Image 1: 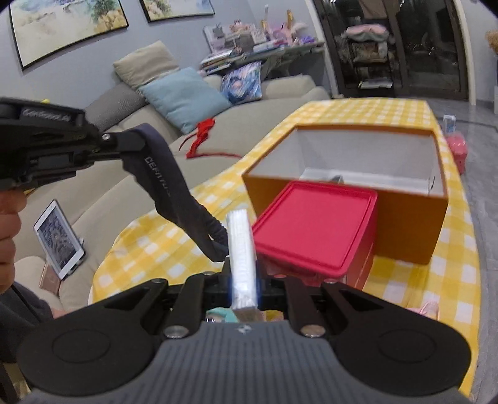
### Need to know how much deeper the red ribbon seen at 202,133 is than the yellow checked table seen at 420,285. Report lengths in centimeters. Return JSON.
{"estimate_cm": 75.0}

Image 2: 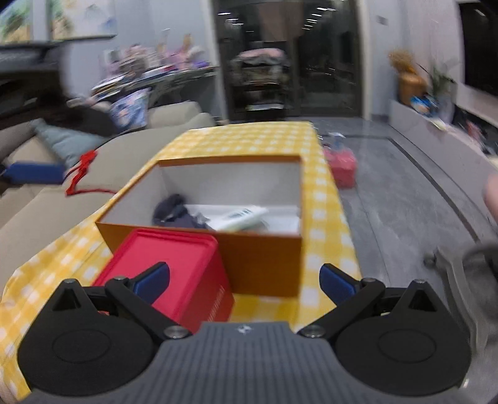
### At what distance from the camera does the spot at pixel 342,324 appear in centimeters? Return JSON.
{"estimate_cm": 6.4}

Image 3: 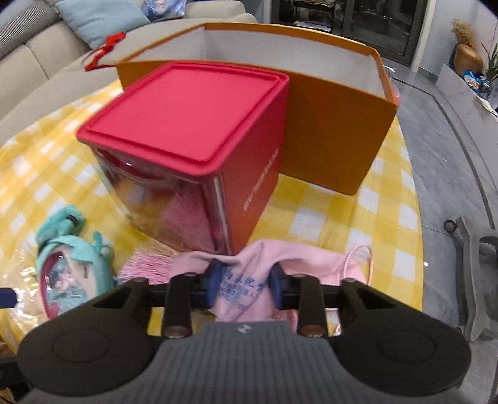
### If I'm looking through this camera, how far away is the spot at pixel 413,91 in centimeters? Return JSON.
{"estimate_cm": 130.9}

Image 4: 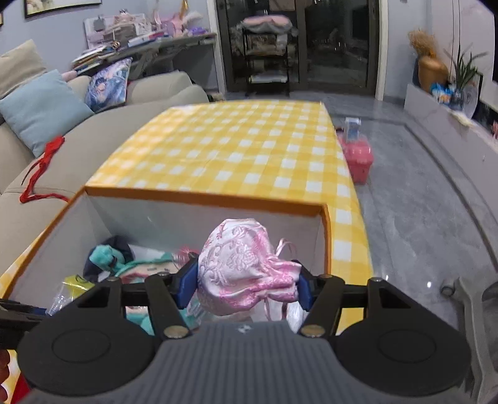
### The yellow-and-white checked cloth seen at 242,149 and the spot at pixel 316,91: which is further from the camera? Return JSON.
{"estimate": "spot at pixel 316,91"}

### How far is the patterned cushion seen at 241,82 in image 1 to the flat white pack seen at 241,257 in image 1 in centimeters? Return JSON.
{"estimate_cm": 148.2}

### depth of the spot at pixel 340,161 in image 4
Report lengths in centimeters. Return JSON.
{"estimate_cm": 42.1}

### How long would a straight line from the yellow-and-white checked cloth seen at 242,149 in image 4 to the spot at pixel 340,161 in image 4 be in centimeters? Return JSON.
{"estimate_cm": 20.3}

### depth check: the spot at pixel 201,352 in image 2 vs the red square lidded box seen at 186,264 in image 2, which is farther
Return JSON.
{"estimate": "red square lidded box seen at 186,264 in image 2"}

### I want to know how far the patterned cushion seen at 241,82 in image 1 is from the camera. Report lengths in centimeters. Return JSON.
{"estimate_cm": 134.0}

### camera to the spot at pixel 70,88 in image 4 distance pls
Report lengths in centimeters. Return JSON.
{"estimate_cm": 83.7}

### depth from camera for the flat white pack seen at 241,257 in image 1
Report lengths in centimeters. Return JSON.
{"estimate_cm": 11.8}

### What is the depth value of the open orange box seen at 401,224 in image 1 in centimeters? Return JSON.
{"estimate_cm": 22.8}

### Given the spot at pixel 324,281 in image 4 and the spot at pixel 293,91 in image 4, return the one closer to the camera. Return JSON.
{"estimate": "spot at pixel 324,281 in image 4"}

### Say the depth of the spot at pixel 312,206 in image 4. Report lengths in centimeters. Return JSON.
{"estimate_cm": 18.4}

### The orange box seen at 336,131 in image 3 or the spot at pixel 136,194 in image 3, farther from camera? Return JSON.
{"estimate": "orange box seen at 336,131 in image 3"}

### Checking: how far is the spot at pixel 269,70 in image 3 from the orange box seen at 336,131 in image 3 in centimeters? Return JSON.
{"estimate_cm": 7.3}

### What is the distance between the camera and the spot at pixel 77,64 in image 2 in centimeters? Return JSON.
{"estimate_cm": 111.7}

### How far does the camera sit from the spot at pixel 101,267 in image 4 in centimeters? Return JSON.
{"estimate_cm": 22.7}

